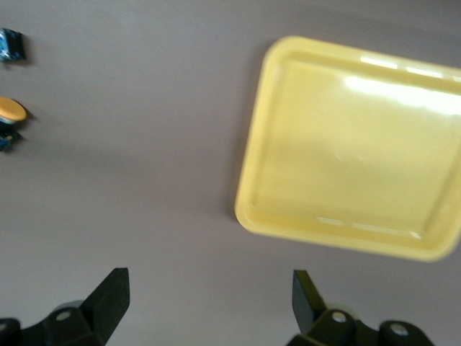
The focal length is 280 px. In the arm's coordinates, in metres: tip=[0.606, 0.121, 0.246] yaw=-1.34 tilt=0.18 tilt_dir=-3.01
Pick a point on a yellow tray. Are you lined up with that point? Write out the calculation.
Yellow tray: pixel (353, 167)
Where the gripper would land: (225, 165)
Offset right in the image: about 0.186 m
Offset up in the image: about -0.005 m
Image right, in the arm's axes = (cos(yaw), sin(yaw)) = (cos(-1.34), sin(-1.34)) = (0.229, -0.973)
Image up, in the arm's axes = (-sin(yaw), cos(yaw)) = (0.973, 0.229)
Move = offset right * image right + offset up * image up = 0.186 * (0.229, -0.973) + (-0.005) * (0.973, 0.229) = (0.038, -0.182) m
New position = tip + move = (0.606, 0.121) + (0.038, -0.182) = (0.644, -0.061) m
Length of the move = sqrt(0.038^2 + (-0.182)^2) = 0.186 m
Lined up (within 0.02 m)? 0.186 >= 0.02, so no
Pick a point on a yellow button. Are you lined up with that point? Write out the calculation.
Yellow button: pixel (11, 111)
Where the gripper would land: (225, 165)
Offset right in the image: about -0.277 m
Offset up in the image: about 0.084 m
Image right, in the arm's axes = (cos(yaw), sin(yaw)) = (cos(-1.34), sin(-1.34)) = (0.229, -0.973)
Image up, in the arm's axes = (-sin(yaw), cos(yaw)) = (0.973, 0.229)
Move = offset right * image right + offset up * image up = -0.277 * (0.229, -0.973) + 0.084 * (0.973, 0.229) = (0.018, 0.289) m
New position = tip + move = (0.606, 0.121) + (0.018, 0.289) = (0.624, 0.410) m
Length of the move = sqrt(0.018^2 + 0.289^2) = 0.290 m
Lined up (within 0.02 m)? 0.290 >= 0.02, so no
